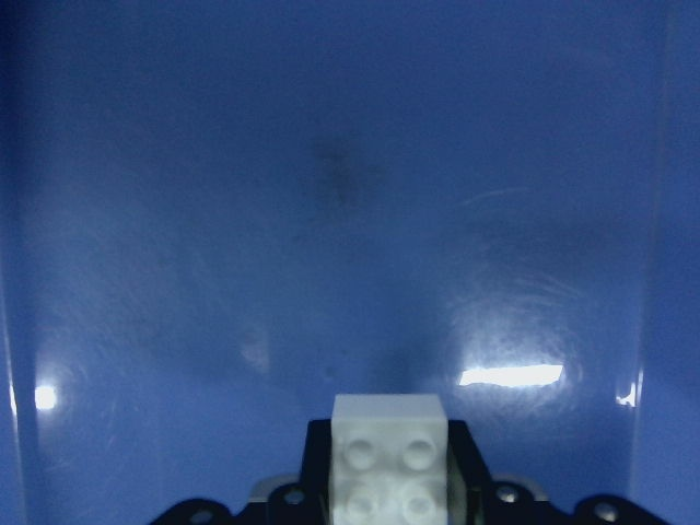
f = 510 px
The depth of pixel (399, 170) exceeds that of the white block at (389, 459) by 1 inch.
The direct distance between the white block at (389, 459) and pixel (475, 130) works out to 4 inches.
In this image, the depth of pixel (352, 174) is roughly 7 inches.
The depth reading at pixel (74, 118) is 6 inches.
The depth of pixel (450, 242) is 7 inches.
